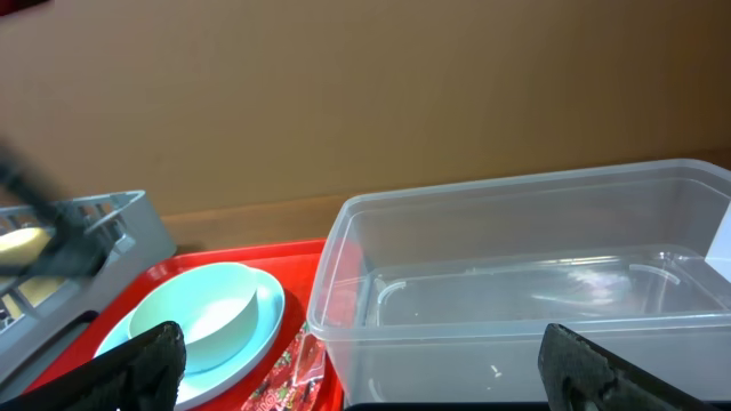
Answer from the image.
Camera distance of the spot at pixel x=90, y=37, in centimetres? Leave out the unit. 55.7
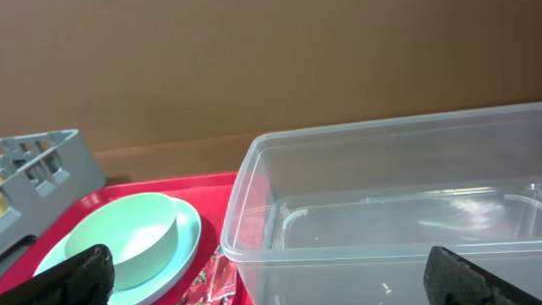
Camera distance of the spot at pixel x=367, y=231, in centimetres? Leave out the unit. 34.5
